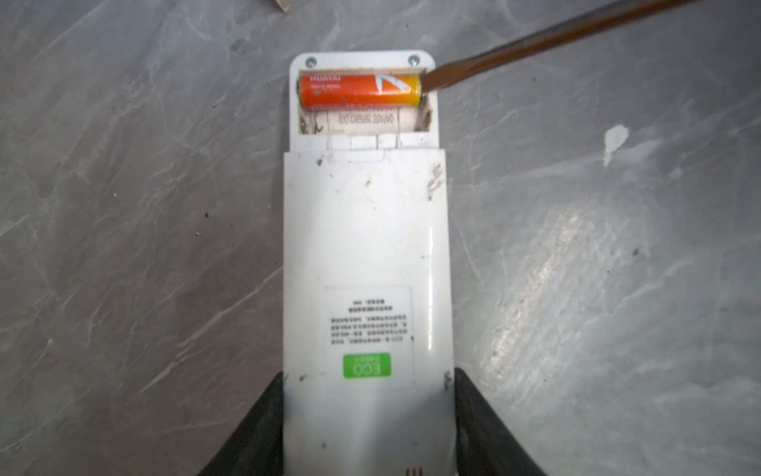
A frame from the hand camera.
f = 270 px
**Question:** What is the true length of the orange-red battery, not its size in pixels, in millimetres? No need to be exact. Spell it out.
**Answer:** Forty-four millimetres

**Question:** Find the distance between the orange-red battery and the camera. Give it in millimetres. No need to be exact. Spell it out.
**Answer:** Ninety-six millimetres

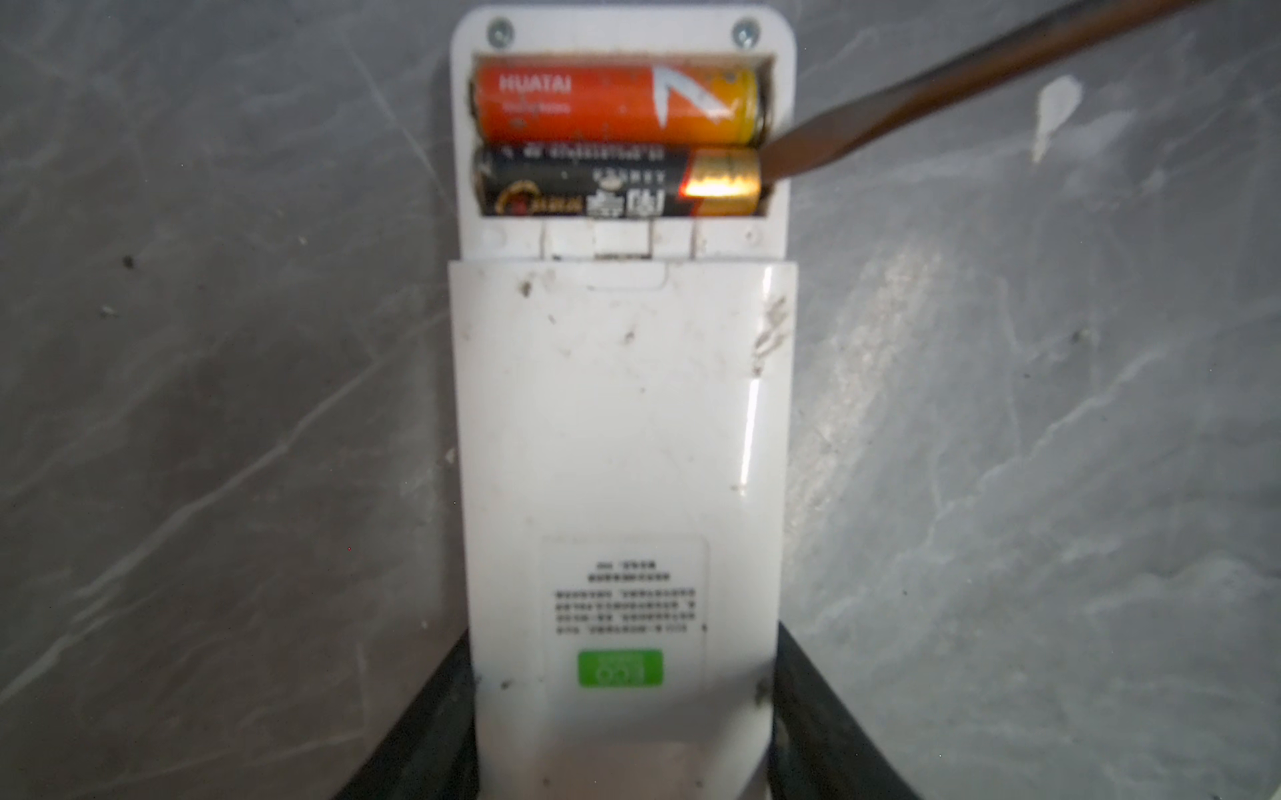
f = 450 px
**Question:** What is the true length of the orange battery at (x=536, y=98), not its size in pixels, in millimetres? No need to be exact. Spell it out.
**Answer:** Forty-five millimetres

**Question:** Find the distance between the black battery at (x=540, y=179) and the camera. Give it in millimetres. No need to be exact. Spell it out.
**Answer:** Sixty-nine millimetres

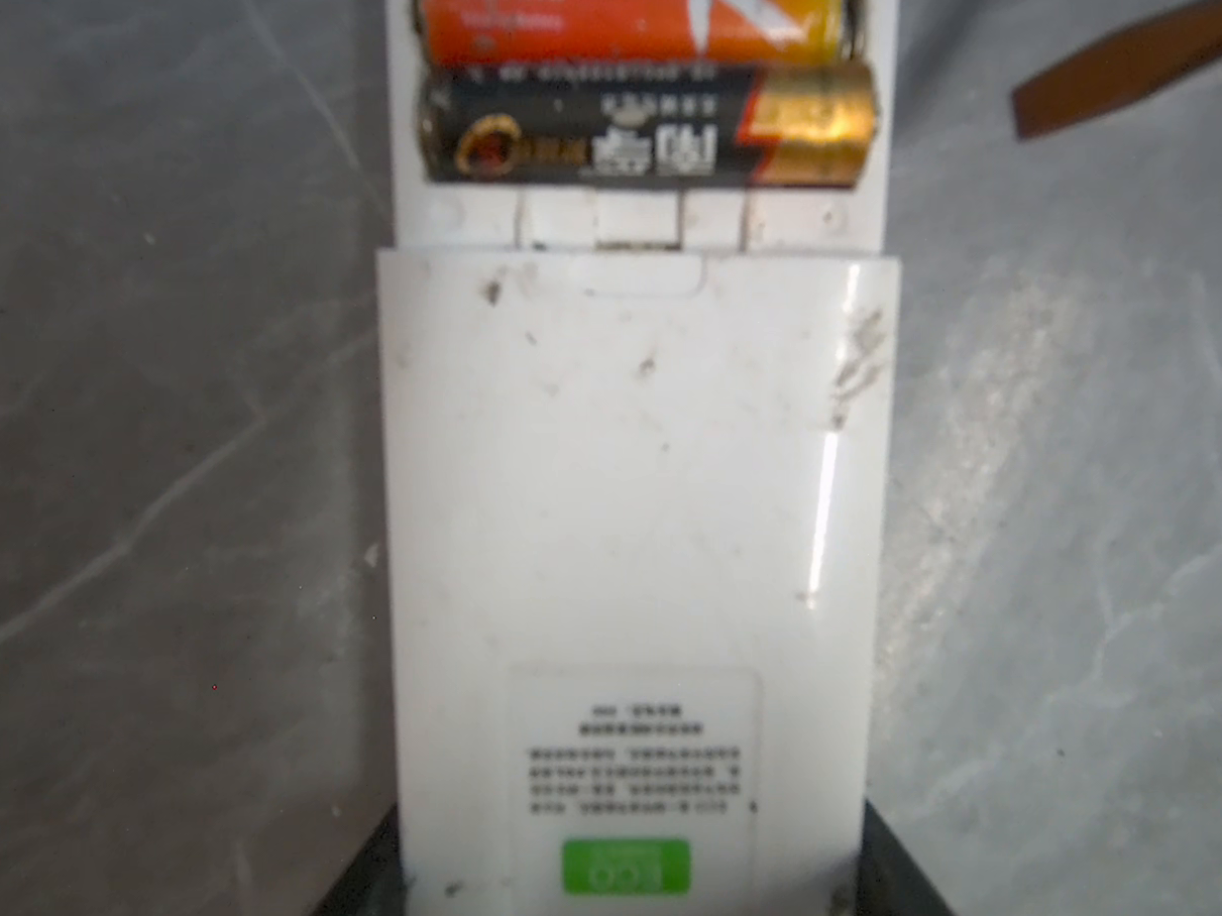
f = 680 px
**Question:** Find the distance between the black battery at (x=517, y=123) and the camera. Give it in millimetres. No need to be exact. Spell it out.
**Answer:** Sixty-nine millimetres

